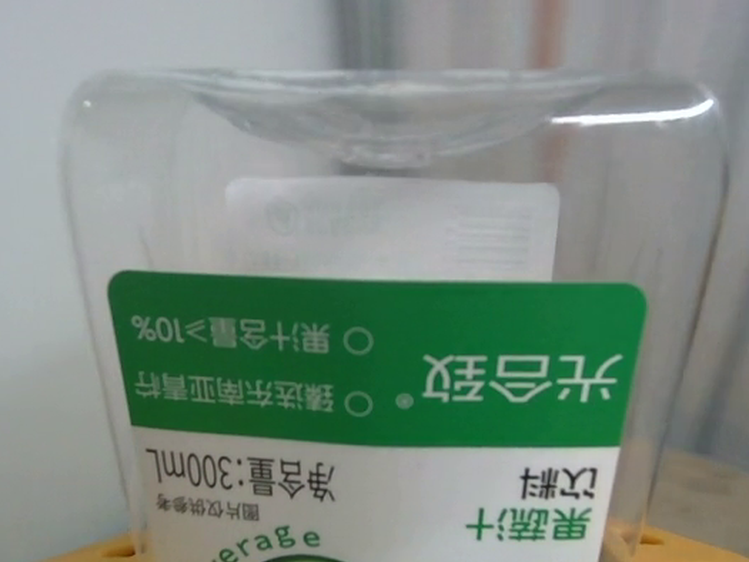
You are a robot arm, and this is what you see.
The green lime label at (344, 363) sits 5.3 centimeters from the camera.
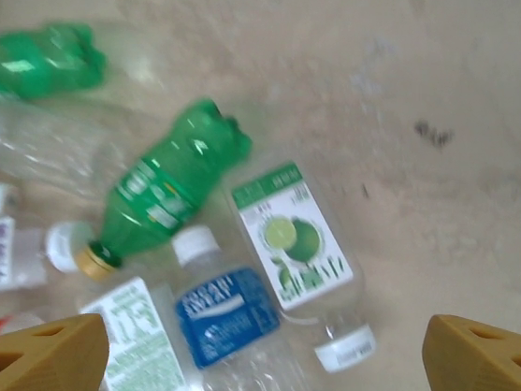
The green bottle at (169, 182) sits 26.3 centimeters from the camera.
